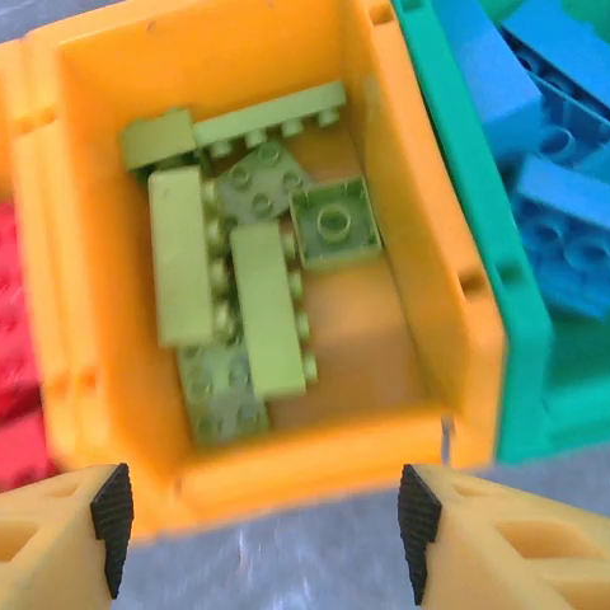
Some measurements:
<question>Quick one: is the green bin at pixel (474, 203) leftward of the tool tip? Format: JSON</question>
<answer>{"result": false}</answer>
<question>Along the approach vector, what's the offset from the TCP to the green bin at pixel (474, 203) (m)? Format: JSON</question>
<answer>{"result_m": 0.066}</answer>
